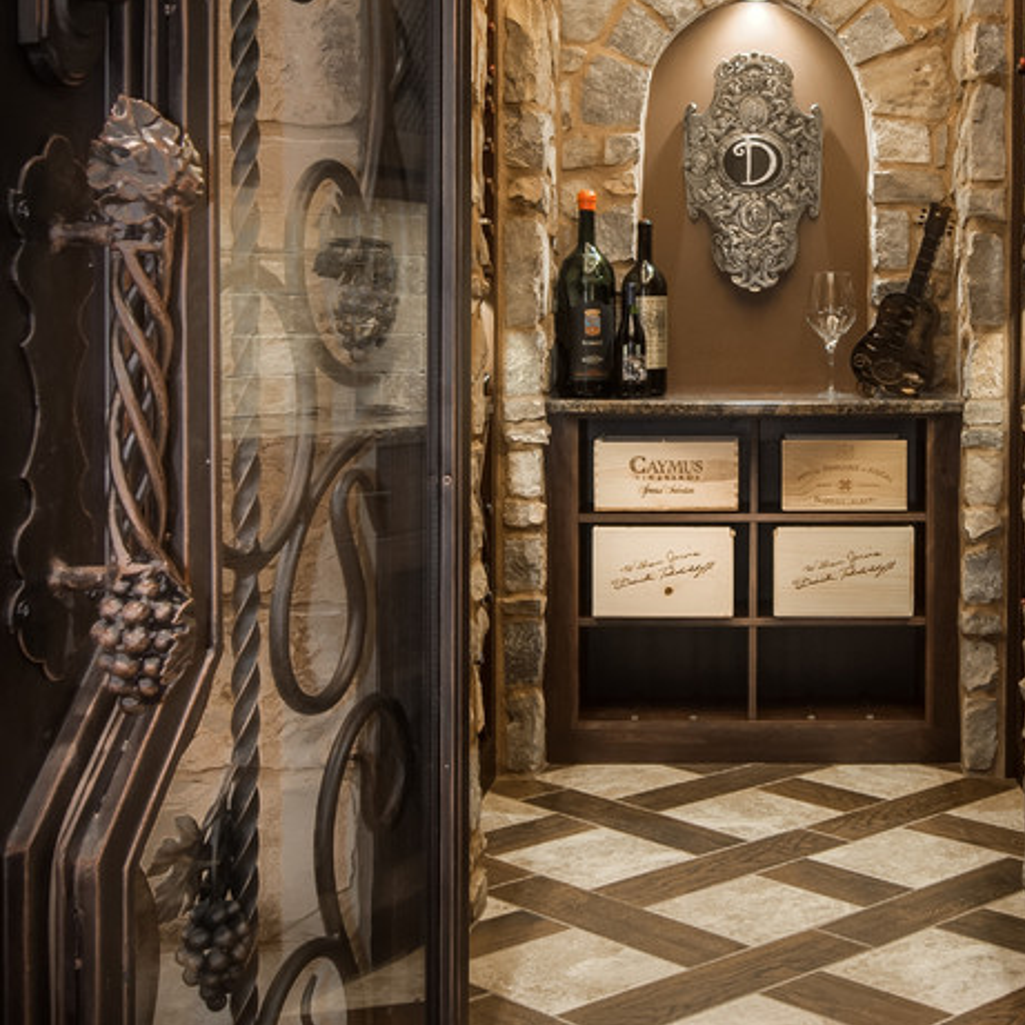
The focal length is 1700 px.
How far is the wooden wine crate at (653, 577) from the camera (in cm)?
441.8
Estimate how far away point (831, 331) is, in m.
4.660
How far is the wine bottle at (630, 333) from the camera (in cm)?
461.7
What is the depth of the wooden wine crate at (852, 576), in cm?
441.8
